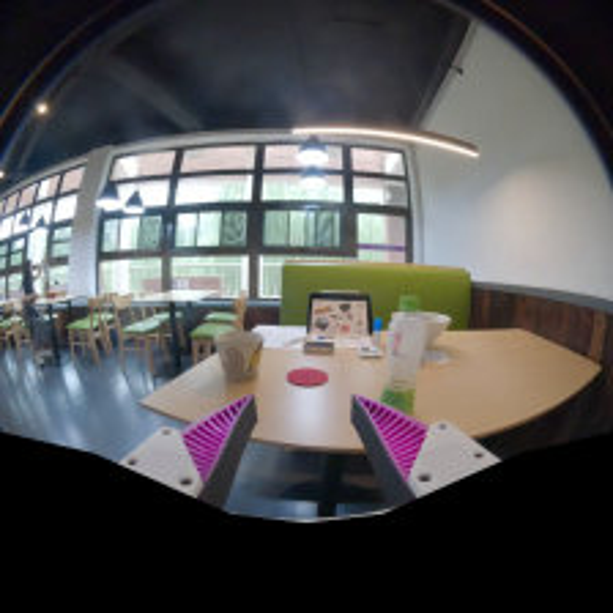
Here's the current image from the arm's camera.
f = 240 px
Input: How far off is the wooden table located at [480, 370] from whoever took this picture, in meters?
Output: About 0.46 meters from the camera.
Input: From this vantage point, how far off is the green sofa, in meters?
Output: That's 1.42 meters.
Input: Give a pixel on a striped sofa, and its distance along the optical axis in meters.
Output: I don't see any striped sofa in this image.
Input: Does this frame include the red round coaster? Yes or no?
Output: Yes.
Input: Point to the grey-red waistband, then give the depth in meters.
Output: I don't see any grey-red waistband in this image.
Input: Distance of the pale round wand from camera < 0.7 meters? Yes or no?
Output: I can't tell, because I don't see any pale round wand.
